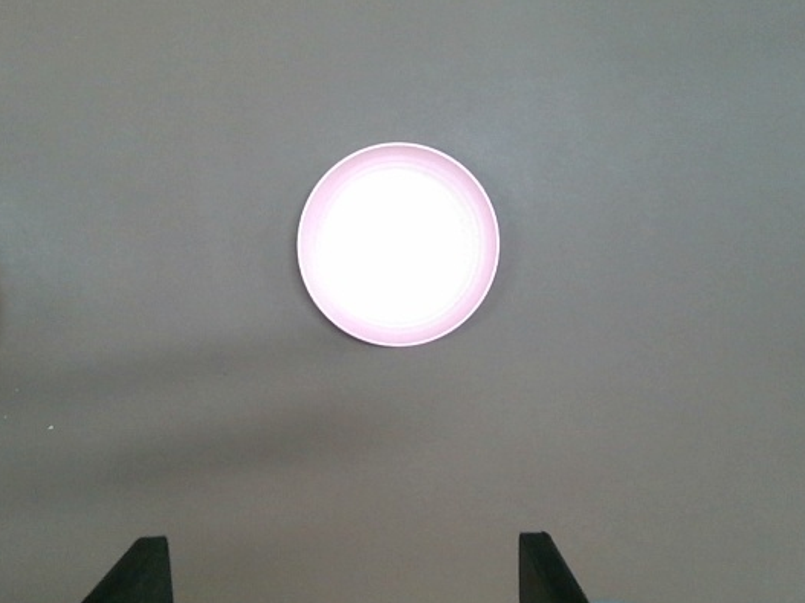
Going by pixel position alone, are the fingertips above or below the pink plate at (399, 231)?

below

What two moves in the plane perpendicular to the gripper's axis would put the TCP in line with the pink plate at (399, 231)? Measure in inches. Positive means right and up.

[1.2, 4.2]

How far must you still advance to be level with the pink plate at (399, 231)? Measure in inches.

17.1

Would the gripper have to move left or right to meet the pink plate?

right

